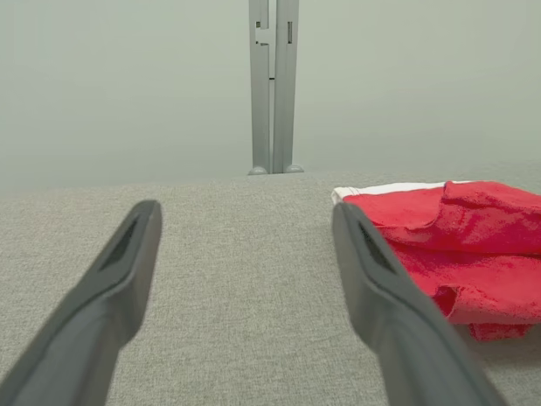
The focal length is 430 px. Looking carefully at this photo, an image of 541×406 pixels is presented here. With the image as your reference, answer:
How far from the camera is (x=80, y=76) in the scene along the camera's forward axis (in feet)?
2.268

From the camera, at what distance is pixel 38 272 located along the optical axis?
1.057 ft

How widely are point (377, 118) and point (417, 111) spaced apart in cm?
7.9

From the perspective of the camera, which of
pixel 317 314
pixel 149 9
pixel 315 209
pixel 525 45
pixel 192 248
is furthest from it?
pixel 525 45

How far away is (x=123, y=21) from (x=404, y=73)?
0.501m

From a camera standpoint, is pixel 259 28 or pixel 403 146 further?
pixel 403 146

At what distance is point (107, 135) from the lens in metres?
0.748

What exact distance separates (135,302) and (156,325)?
21.0 cm

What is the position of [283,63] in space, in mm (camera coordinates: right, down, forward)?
(22, -245, 744)

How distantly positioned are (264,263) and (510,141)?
77.2cm

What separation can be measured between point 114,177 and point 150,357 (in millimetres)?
594

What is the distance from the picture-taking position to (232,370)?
0.250 m

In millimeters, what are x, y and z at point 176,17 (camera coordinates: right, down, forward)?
(-155, -306, 676)

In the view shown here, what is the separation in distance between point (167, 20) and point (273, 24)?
0.177m

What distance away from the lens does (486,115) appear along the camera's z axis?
2.840 ft

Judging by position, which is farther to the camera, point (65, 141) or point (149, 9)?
point (65, 141)

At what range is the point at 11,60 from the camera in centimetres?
65.7

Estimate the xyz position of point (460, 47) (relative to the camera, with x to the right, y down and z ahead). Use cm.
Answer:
(33.9, -28.0, 78.7)

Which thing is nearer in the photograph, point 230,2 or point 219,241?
point 219,241

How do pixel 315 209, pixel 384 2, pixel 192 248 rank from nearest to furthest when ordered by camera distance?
pixel 192 248, pixel 315 209, pixel 384 2

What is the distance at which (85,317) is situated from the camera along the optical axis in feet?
0.238

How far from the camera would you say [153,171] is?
2.623 ft

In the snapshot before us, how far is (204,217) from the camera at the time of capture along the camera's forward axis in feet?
1.310
